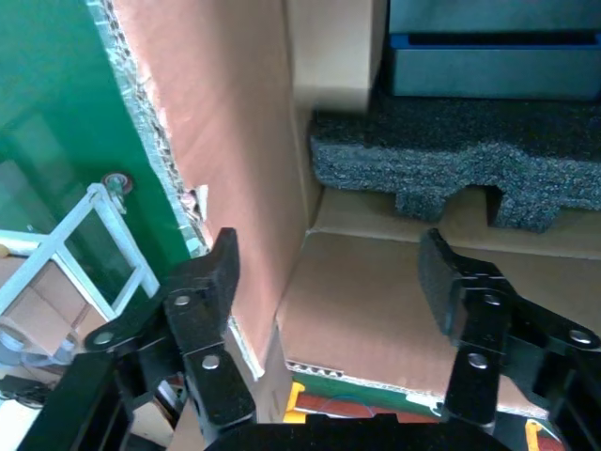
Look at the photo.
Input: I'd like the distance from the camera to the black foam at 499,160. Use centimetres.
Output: Around 29.6 centimetres.
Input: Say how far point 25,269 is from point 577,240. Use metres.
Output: Approximately 1.155 metres.
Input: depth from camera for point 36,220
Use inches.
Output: I'd say 69.1 inches.
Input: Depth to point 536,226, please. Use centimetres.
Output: That's 32.5 centimetres.
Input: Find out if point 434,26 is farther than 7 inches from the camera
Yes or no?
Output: yes
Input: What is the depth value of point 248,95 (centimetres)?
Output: Looks like 21.0 centimetres.
